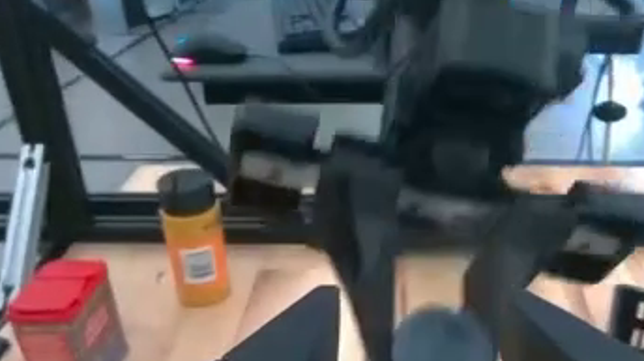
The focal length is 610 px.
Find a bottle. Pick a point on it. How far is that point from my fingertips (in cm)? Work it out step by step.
Where the fingertips would meet: at (435, 309), depth ~ 10.9 cm
Bottle: at (190, 214), depth ~ 48.2 cm
Ahead = object depth - fingertip depth = 48.2 - 10.9 = 37.3 cm
Right of the fingertips ~ -15.8 cm
Down from the fingertips ~ -1.2 cm
Straight-line distance = sqrt(ahead**2 + right**2 + down**2) = sqrt(37.3**2 + (-15.8)**2 + (-1.2)**2) = 40.5 cm
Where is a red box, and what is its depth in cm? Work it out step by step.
Location: (62, 313)
Edges: (19, 344), (119, 318)
Span in pixels = sqrt((119 - 19)**2 + (344 - 318)**2) = 103 px
Real span ~ 6.8 cm
Distance from the camera = focal length * real span / span in pixels = 610 * 6.8 / 103 = 40.3 cm
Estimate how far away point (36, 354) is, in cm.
40.2
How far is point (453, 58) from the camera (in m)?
0.230
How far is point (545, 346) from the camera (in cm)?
8.3
